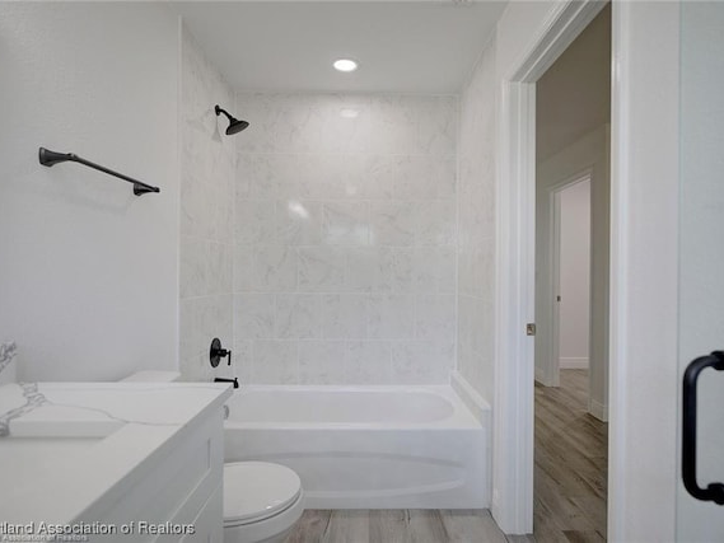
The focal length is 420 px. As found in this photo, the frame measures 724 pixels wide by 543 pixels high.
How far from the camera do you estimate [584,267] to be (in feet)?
17.5

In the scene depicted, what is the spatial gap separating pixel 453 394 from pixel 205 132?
7.12ft

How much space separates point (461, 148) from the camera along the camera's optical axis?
109 inches

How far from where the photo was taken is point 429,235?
9.38 ft

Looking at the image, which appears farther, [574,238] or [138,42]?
[574,238]

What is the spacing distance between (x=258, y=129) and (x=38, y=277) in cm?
196

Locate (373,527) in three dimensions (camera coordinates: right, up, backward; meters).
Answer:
(0.05, -1.20, -1.95)

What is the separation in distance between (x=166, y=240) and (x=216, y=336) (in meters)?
0.84

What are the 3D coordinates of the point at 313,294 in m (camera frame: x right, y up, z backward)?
(-0.33, -0.16, -2.87)

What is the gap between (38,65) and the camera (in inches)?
46.2

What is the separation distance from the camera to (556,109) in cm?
322

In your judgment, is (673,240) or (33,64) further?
(33,64)

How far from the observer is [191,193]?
2.18 meters

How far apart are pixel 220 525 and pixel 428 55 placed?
7.79 ft

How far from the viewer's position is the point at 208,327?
7.96ft

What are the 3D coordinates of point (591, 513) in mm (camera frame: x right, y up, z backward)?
(1137, -1198, -2046)

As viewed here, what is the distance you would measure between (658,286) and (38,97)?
167cm

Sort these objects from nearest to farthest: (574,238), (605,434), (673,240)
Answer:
(673,240)
(605,434)
(574,238)

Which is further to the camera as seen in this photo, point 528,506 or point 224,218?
point 224,218

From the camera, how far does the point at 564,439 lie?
2.98m

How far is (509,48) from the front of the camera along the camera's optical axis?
73.1 inches

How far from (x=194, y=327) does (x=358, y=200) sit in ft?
4.34

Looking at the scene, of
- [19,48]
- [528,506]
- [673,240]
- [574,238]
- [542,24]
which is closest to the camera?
[673,240]
